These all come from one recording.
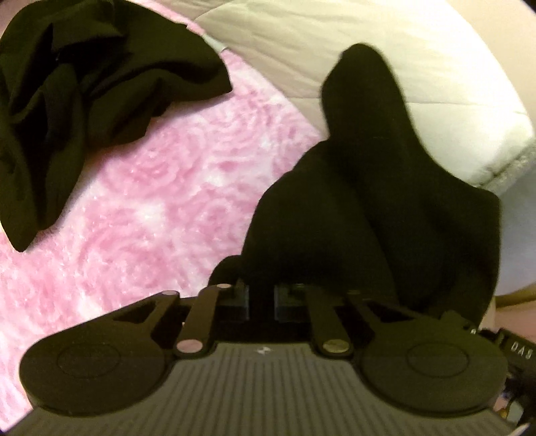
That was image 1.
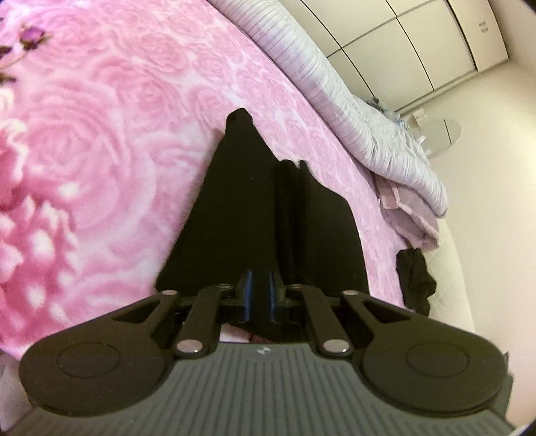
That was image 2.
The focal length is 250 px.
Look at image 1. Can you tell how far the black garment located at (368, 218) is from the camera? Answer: about 8.3 inches
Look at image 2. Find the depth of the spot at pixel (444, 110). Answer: about 69.7 inches
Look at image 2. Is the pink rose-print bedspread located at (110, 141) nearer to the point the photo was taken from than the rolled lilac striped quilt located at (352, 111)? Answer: yes
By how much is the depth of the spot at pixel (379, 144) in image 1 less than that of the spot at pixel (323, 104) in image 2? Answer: 21.9 inches
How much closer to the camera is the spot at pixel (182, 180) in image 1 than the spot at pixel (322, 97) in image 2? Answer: 20.0 inches
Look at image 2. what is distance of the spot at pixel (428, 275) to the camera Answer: about 33.1 inches
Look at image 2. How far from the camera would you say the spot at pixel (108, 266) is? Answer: about 5.3 inches
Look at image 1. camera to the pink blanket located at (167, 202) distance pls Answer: about 8.9 inches
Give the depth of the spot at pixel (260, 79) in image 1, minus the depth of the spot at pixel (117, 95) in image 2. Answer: 4.0 inches
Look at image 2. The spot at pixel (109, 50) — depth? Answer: about 7.7 inches
